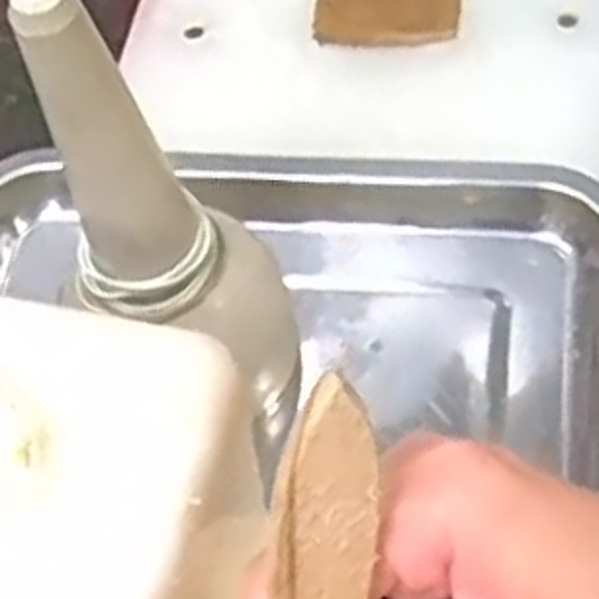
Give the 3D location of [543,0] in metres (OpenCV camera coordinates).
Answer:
(0.120, -0.145, 0.604)

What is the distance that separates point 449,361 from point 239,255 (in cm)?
9.6

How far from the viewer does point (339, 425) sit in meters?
0.192

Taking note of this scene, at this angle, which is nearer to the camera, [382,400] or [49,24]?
[49,24]

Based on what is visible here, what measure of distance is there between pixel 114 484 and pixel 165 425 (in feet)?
0.062

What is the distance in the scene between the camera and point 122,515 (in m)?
0.284

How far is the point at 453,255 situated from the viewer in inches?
20.23

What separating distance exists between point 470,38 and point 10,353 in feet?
1.152

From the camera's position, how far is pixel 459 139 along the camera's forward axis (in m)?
0.561

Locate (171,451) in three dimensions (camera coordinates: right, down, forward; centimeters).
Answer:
(-3.1, 3.7, 29.1)

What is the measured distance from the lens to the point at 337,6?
1.962 ft

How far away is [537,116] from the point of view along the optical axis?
0.558m

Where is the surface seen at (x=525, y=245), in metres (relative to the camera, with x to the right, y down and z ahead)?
(0.095, -0.022, 0.508)

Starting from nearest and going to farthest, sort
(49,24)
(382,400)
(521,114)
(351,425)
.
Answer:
(351,425) → (49,24) → (382,400) → (521,114)

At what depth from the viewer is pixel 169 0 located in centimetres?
63.1

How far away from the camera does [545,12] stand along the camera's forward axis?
0.599 meters

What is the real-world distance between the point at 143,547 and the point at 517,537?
104mm

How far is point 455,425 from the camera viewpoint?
476 mm

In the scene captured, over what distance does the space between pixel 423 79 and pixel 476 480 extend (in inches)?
15.41

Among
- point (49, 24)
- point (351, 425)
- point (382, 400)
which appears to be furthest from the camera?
point (382, 400)

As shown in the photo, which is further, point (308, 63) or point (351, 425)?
point (308, 63)

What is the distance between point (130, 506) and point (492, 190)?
27.0 cm

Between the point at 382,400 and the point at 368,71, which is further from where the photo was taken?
the point at 368,71
